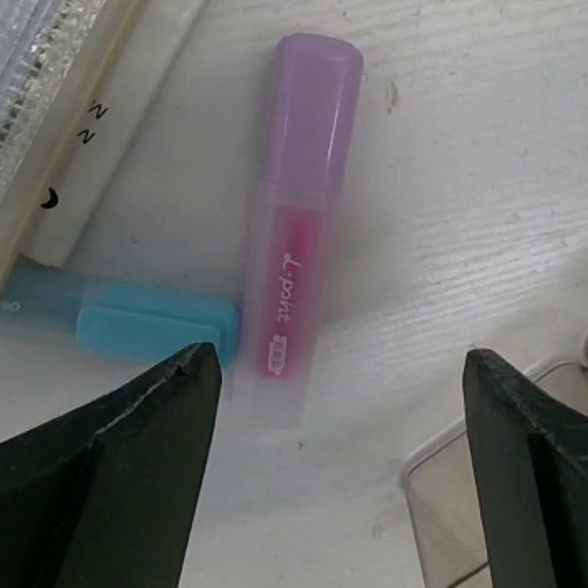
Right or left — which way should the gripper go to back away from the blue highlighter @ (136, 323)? right
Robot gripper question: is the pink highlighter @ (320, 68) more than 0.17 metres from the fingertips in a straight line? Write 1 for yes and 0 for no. 0
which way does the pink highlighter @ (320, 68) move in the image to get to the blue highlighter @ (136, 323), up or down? down
